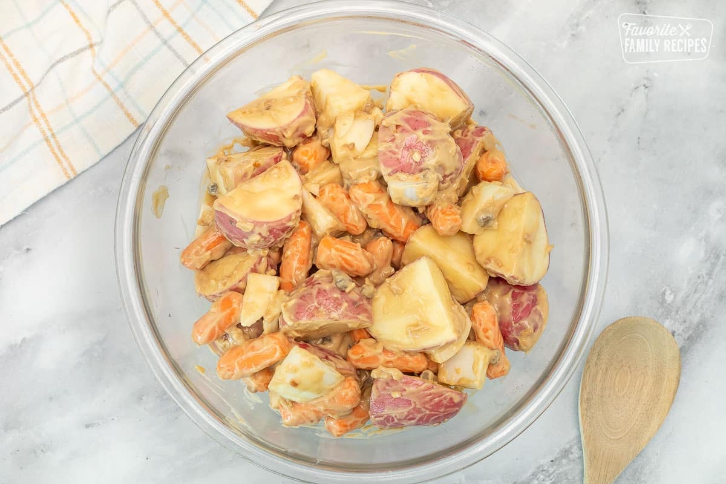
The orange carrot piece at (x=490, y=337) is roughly 1.4 centimeters across.
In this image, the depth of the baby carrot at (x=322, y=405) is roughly 45.7 centimeters.
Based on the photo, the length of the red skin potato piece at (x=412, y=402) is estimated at 4.9 centimeters.
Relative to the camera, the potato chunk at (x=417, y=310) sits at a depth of 44.9 centimeters.
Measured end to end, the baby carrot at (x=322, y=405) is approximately 4.4 centimeters.
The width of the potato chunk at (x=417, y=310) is 4.9 centimeters.
